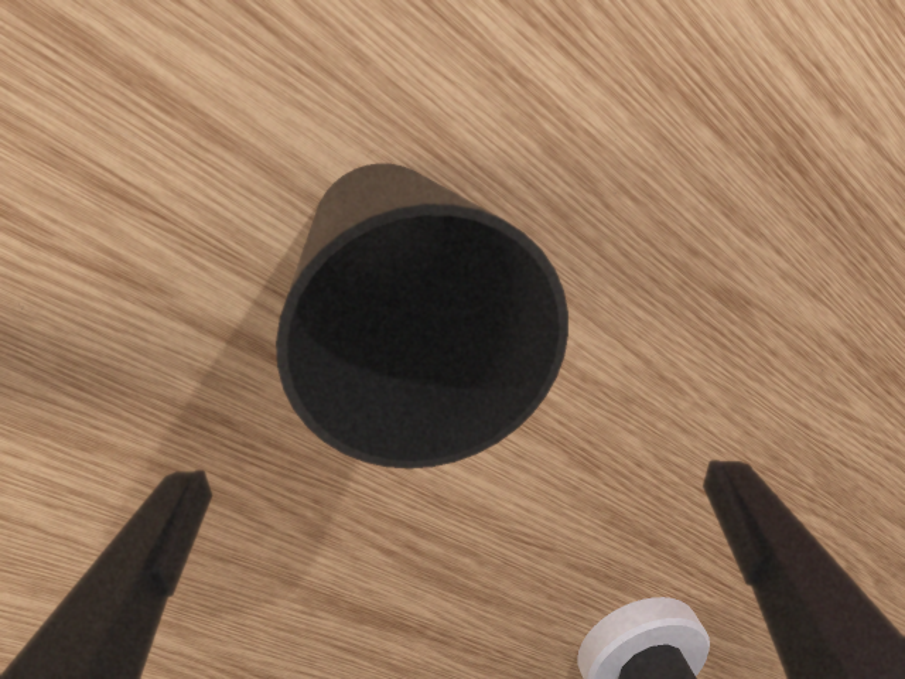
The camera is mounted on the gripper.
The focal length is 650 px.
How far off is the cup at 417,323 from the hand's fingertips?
14.9 cm.

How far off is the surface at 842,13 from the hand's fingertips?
28.5 cm.

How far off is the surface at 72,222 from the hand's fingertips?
21.0 cm.

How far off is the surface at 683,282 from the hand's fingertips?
24.0 cm.

